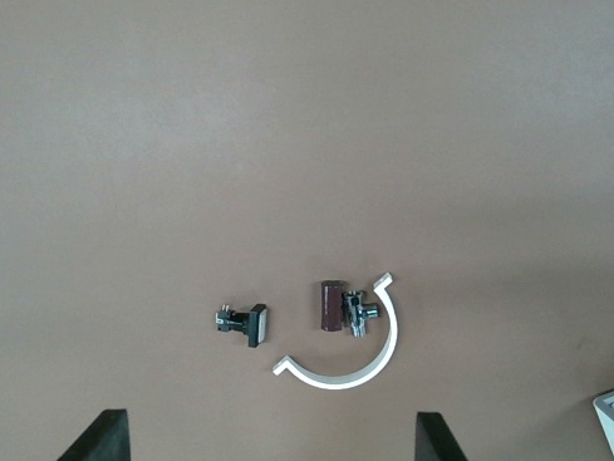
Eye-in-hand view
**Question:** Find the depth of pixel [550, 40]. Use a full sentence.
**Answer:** From the viewpoint of this photo, pixel [550, 40] is 22.7 in away.

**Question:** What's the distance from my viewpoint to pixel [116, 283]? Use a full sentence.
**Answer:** The z-distance from the camera to pixel [116, 283] is 25.6 in.

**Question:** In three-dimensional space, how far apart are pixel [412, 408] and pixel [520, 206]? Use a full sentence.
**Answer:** The real-world distance between pixel [412, 408] and pixel [520, 206] is approximately 11.9 in.

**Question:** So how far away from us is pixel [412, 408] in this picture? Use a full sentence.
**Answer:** The camera sees pixel [412, 408] at a depth of 25.8 in.

